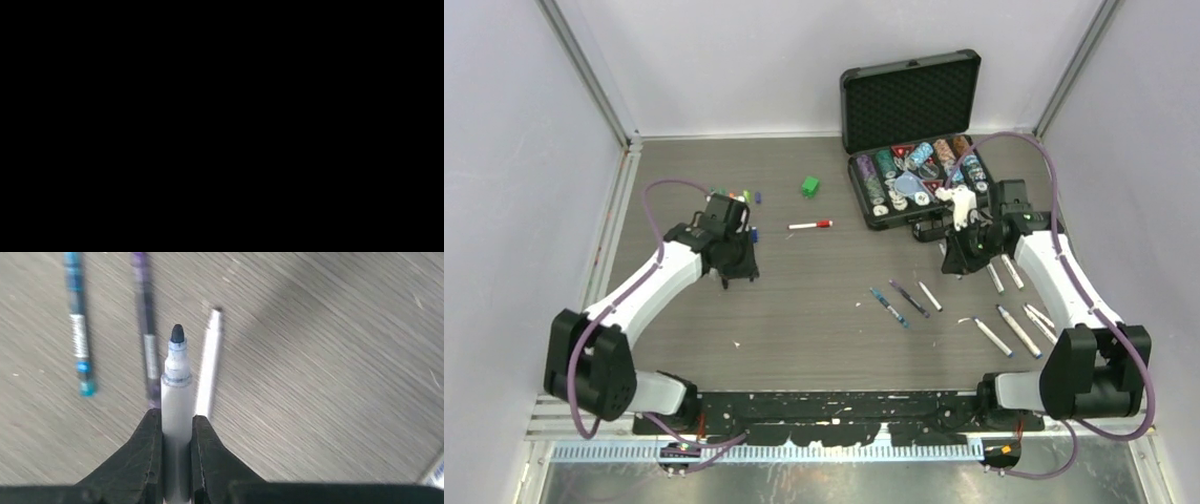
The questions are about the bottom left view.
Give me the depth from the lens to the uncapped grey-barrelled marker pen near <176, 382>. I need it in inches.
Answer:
4.5
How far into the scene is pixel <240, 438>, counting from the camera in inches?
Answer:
10.6
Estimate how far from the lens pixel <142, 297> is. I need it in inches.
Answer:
9.6
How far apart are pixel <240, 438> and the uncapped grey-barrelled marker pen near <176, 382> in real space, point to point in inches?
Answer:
6.4
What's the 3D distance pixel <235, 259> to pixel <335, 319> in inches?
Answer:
2.8
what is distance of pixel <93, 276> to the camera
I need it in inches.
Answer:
9.8
